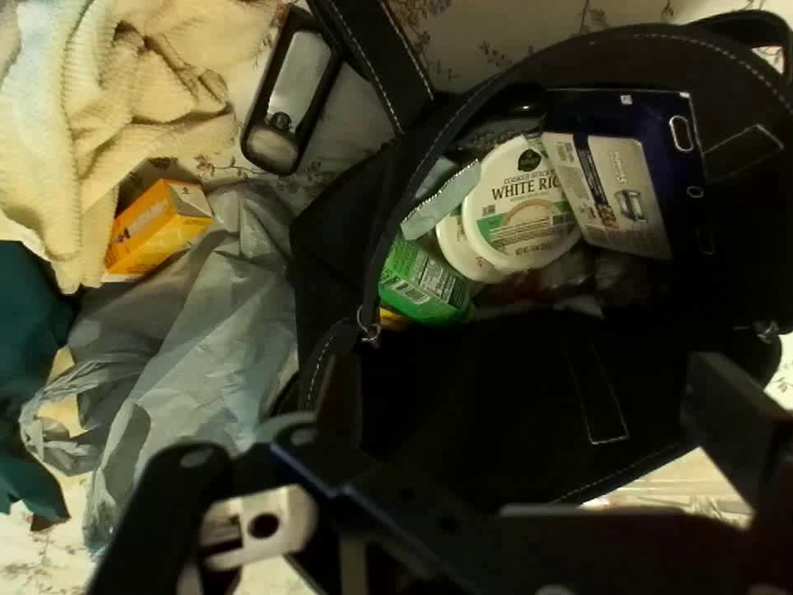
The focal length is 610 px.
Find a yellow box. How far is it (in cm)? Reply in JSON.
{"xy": [164, 220], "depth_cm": 56.5}
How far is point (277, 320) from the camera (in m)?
0.569
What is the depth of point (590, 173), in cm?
47.6
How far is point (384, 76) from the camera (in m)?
0.357
